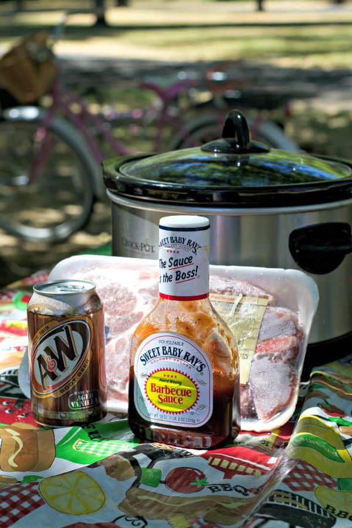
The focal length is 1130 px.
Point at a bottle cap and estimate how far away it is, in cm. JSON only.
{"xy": [184, 222], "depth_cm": 91.4}
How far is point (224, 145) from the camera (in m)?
1.186
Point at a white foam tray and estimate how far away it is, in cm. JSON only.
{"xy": [265, 278], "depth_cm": 105.5}
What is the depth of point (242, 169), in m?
1.143
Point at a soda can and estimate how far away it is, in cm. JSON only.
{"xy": [67, 354], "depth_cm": 96.3}
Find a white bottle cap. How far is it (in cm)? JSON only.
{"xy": [183, 257], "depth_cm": 91.0}
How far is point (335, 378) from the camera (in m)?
1.102
